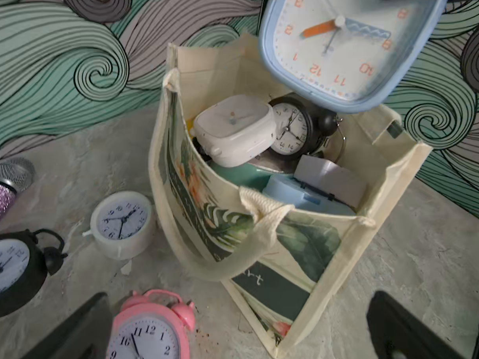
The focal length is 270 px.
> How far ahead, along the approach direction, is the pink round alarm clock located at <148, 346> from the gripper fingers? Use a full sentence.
The axial distance from the jaws to the pink round alarm clock located at <148, 346> is 114mm.
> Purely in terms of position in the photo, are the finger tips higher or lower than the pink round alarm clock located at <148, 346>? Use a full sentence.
In the photo, the finger tips appear higher than the pink round alarm clock located at <148, 346>.
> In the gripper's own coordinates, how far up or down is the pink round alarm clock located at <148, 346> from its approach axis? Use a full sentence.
The TCP, moving up or down in the tool frame to center on the pink round alarm clock located at <148, 346>, needs to go 240mm down.
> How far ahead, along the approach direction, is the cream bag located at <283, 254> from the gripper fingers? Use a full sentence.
The axial distance from the jaws to the cream bag located at <283, 254> is 101mm.
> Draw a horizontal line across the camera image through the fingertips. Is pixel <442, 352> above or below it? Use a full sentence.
In the camera image, pixel <442, 352> is below the fingertips.
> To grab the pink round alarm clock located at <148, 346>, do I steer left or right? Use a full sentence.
To grasp the pink round alarm clock located at <148, 346>, the jaws have to slide left.
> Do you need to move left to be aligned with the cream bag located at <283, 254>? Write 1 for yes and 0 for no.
0
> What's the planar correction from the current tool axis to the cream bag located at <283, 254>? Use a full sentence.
Aligning the claw with the cream bag located at <283, 254> in the gripper's frame takes 37mm right and 89mm down.
